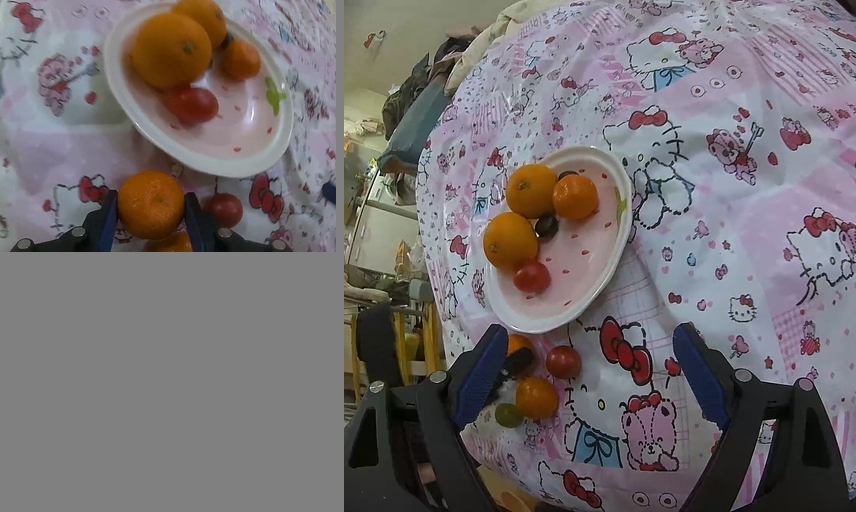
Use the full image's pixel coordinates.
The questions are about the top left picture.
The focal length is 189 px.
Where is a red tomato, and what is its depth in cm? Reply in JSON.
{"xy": [194, 105], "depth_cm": 13.4}
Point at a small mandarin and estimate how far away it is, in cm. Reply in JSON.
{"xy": [151, 203], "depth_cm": 10.0}
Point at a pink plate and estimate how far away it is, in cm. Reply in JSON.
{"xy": [266, 148], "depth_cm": 14.6}
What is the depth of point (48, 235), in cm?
10.6
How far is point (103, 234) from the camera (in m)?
0.08
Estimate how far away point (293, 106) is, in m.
0.18
